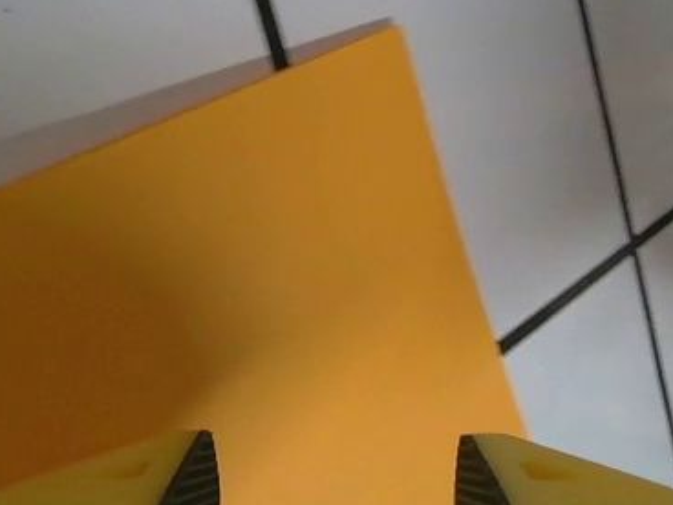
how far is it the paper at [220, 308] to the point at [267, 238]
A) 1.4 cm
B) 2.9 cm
A) 1.4 cm
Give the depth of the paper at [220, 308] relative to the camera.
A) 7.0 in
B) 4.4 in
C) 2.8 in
B) 4.4 in
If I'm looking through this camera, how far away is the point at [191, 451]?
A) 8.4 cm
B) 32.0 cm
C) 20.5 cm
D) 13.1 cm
A) 8.4 cm
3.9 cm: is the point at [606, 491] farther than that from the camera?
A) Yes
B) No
A) Yes
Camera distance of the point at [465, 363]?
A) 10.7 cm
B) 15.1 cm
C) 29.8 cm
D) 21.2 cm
B) 15.1 cm
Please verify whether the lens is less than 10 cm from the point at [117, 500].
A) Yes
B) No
A) Yes
